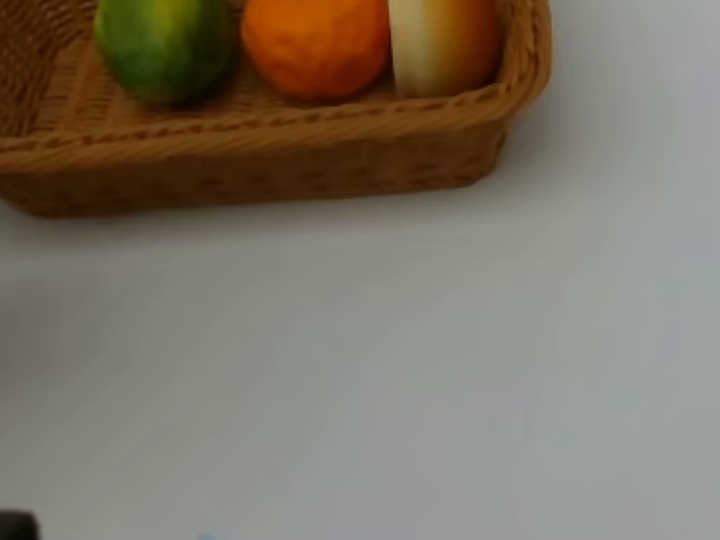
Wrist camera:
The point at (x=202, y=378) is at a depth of 0.44 m.
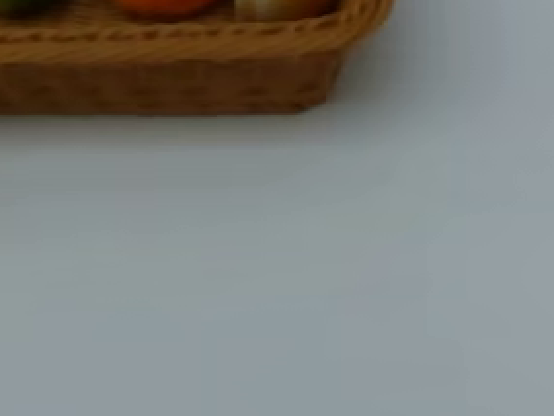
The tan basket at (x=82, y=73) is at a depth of 0.46 m.
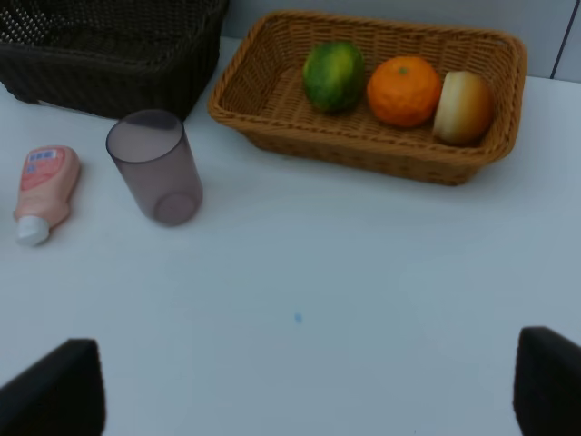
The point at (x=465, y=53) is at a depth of 0.54 m.
